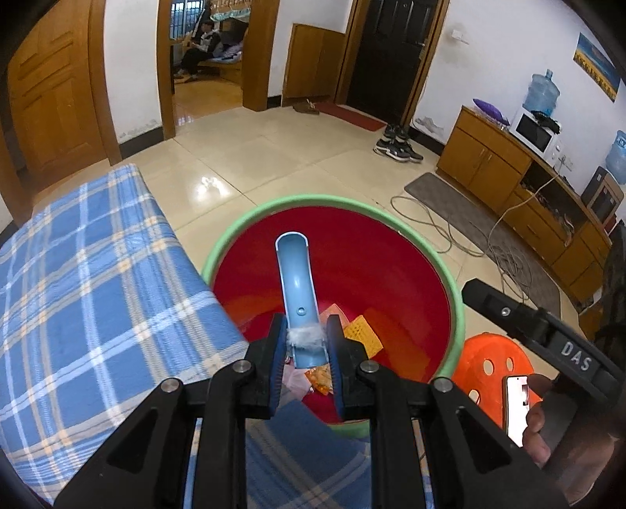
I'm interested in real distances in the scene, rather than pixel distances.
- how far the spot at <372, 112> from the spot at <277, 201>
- Around 260 cm, point to point.
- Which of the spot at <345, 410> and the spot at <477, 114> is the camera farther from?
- Looks like the spot at <477, 114>.
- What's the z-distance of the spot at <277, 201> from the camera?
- 25 cm or so.
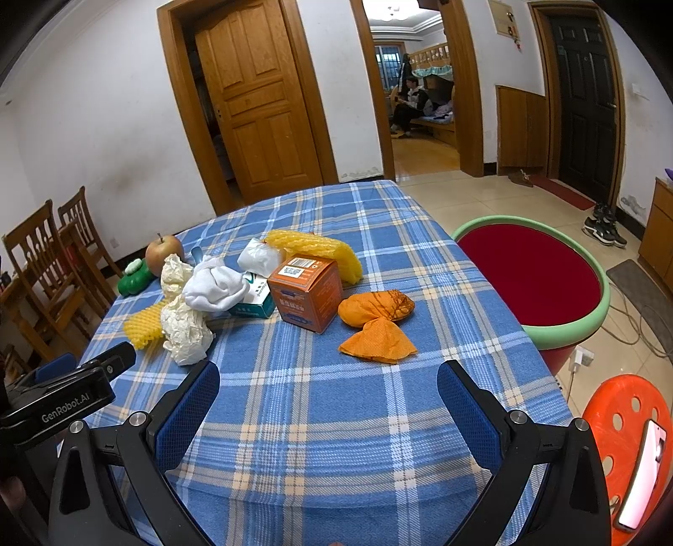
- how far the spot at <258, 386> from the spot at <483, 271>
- Around 38 cm, point to point.
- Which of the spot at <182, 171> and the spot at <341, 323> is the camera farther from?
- Looks like the spot at <182, 171>.
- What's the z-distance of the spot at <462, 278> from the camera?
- 24 cm or so.
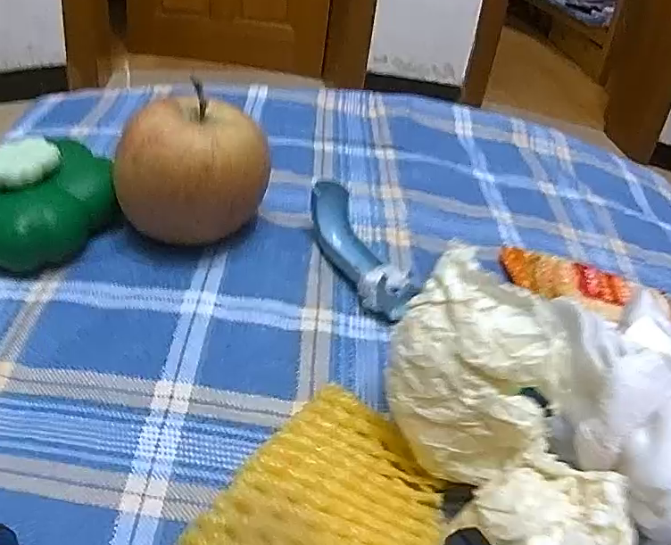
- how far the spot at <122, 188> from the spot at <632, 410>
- Around 20 cm, point to point.
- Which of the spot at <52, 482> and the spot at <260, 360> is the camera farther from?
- Looks like the spot at <260, 360>.
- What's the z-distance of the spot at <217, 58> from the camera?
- 198 cm or so.
